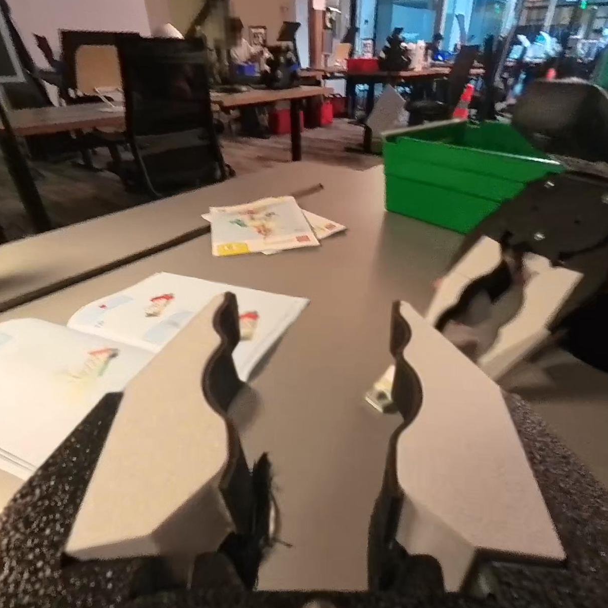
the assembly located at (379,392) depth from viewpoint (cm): 27.1
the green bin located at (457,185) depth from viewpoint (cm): 50.9
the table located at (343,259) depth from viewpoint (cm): 47.0
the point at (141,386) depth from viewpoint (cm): 9.3
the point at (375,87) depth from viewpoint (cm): 479.7
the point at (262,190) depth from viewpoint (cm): 71.5
